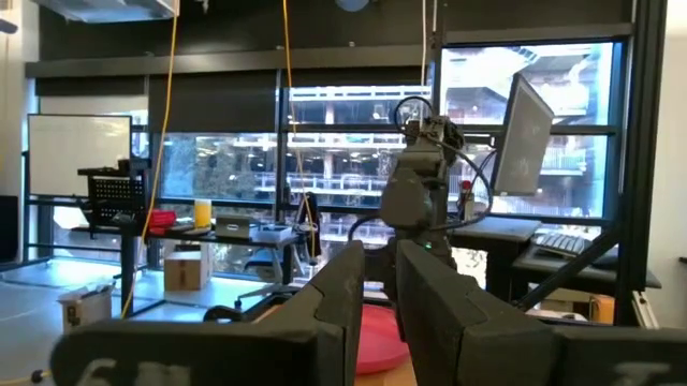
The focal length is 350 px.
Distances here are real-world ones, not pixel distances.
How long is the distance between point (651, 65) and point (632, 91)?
4.7cm

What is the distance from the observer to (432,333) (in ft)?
0.242

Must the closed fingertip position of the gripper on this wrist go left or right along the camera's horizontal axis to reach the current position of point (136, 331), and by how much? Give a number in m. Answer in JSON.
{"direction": "left", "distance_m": 0.031}

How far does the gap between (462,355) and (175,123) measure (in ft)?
12.111

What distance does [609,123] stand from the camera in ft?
8.697

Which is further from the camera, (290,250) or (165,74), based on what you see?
(165,74)

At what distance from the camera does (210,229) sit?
6.440ft

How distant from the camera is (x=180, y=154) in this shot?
3.333 m

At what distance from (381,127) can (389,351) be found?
99.71 inches

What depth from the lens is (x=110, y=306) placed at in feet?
7.227

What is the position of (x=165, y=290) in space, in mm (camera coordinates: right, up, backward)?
(-1448, -751, -2763)

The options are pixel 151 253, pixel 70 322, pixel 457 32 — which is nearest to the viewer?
pixel 70 322

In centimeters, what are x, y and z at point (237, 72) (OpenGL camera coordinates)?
(-98.5, 112.3, -312.9)

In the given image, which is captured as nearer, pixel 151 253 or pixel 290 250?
pixel 290 250

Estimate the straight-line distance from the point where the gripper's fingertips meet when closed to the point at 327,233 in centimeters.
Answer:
305.0

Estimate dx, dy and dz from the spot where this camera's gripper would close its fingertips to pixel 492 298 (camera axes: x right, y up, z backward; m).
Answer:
(0.019, -0.001, 0.041)

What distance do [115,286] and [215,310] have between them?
2.214 metres

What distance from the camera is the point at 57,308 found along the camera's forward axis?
2404mm

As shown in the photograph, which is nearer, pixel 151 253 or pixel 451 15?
pixel 451 15

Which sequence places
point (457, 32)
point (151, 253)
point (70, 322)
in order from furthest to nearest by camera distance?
point (151, 253), point (457, 32), point (70, 322)

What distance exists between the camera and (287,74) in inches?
119.09

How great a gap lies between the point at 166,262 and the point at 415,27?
9.069ft

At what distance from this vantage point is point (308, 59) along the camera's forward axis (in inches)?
116.10

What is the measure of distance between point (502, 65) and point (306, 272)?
2238 millimetres

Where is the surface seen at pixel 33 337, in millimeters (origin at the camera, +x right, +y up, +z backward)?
(-1836, -827, -2019)

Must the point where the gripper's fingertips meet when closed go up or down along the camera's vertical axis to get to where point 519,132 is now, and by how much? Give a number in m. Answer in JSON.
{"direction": "up", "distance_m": 0.225}

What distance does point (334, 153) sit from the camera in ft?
10.075
